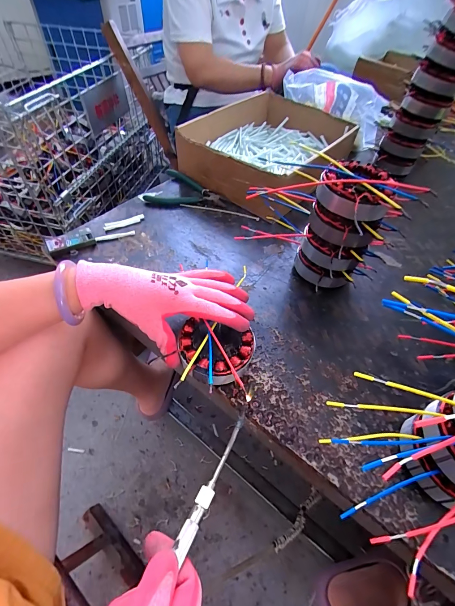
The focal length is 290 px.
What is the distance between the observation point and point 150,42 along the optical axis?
1.008 meters

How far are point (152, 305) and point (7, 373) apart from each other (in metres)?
0.169

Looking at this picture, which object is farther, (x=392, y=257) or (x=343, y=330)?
(x=392, y=257)

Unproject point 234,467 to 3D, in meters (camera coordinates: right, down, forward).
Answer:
(0.016, 0.361, 0.636)

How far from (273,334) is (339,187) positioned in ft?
0.625

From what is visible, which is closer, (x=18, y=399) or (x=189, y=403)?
(x=18, y=399)

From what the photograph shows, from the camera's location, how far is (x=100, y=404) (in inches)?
33.60

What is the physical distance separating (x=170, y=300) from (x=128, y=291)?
0.043 meters

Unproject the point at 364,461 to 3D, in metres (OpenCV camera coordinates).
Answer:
(0.139, 0.161, 0.296)

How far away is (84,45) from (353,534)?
6.098 feet

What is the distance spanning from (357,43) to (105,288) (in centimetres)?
152.9

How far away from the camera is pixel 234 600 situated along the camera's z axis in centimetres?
62.4

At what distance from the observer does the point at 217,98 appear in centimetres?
87.1

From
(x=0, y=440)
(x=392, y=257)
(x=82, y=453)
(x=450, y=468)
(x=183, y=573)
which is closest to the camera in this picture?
(x=183, y=573)

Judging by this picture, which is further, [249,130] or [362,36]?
[362,36]

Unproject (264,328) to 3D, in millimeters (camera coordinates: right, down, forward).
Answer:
(50, 34, 386)

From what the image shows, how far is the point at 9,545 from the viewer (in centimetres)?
29.3

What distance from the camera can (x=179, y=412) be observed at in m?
0.703

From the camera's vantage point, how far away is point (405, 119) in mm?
586

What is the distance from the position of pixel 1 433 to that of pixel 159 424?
0.569 m

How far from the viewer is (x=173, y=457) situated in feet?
2.571

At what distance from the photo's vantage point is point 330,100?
685 mm

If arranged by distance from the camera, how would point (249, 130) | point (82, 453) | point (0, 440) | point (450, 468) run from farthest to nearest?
point (82, 453), point (249, 130), point (0, 440), point (450, 468)
